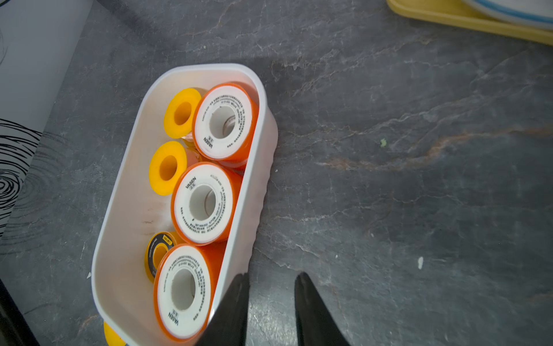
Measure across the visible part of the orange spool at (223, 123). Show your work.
Real size ~ 7.2 cm
Endpoints: (215, 160), (233, 83)
Size in the image = sqrt((233 - 215)**2 + (160 - 83)**2) = 79 px
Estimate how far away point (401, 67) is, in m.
0.184
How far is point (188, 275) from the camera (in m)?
0.179
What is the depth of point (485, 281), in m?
0.136
